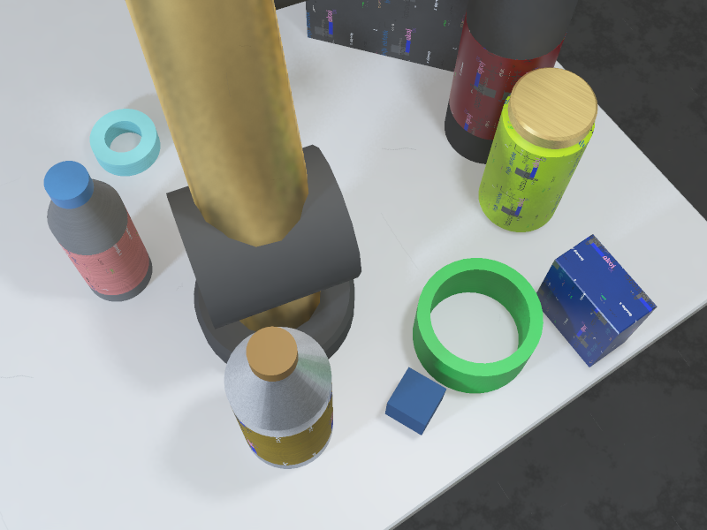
* **nearest to cam (the jar near (x=536, y=147)|the bottle near (x=281, y=396)):** bottle
* **foreground pick, pixel (x=553, y=319) vs pixel (x=44, y=27):** pixel (x=553, y=319)
* **the box near (x=593, y=300) depth value (millimeters):** 638
* **distant one of pixel (x=578, y=298), pixel (x=312, y=140):** pixel (x=312, y=140)
* **Distance (the bottle near (x=281, y=396), the box near (x=593, y=300)) (millimeters):** 246
* **camera depth of pixel (x=538, y=215) (millimeters):** 718
* **measured depth of pixel (x=417, y=398) (millimeters):** 658
